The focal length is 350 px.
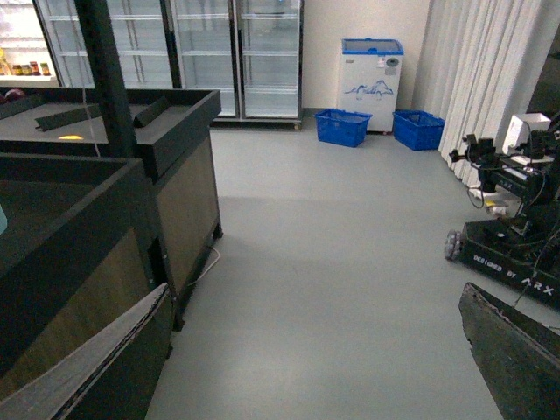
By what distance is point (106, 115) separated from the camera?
883mm

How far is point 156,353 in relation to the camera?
3.47 inches

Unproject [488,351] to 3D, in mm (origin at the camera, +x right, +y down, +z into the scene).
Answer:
(52, 34, 86)

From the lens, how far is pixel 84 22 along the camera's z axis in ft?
2.58

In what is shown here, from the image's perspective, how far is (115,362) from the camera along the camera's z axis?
0.228ft

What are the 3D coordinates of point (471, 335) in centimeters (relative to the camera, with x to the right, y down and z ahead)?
(5.2, 3.3, 9.3)

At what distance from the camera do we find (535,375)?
7.4cm

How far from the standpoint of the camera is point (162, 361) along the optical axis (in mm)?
94

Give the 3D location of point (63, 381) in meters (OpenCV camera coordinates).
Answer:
(-0.040, 0.031, 0.064)

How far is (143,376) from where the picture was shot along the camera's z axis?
0.08m

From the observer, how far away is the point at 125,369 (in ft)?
0.24

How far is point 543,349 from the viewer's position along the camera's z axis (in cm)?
7.2
